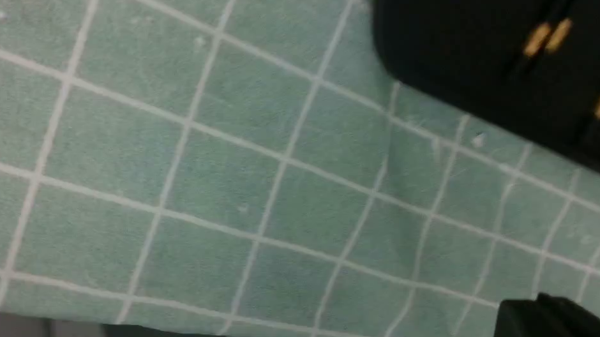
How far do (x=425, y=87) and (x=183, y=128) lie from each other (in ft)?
0.420

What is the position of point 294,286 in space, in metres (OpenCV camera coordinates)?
(-0.003, 0.059, 0.286)

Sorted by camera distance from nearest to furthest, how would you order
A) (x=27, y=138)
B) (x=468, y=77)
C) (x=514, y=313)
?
(x=514, y=313) < (x=27, y=138) < (x=468, y=77)

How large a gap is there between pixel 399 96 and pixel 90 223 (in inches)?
6.31

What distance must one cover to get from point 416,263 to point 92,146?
0.599 ft

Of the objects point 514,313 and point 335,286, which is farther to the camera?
point 335,286

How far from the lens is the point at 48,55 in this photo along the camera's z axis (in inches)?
8.71

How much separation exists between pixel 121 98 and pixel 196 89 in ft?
0.102

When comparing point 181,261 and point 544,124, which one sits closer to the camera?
point 181,261

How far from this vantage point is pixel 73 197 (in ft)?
0.760

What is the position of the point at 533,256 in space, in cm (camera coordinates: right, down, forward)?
(14.8, 5.6, 36.3)

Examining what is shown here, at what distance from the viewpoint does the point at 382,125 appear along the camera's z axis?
29.4 centimetres

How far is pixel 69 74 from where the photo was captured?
0.739 ft

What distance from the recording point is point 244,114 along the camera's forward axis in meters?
0.259

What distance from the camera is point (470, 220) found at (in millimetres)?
333

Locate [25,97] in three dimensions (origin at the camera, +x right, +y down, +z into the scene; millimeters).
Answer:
(-102, -26, 220)

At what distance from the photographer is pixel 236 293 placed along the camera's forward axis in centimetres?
27.2

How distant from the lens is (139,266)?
0.814ft

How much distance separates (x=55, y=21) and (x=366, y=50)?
138 mm

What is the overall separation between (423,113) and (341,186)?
0.199 feet

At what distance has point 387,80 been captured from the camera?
0.291 meters

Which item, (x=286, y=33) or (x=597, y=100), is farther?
(x=597, y=100)

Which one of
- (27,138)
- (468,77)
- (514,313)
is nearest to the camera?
(514,313)
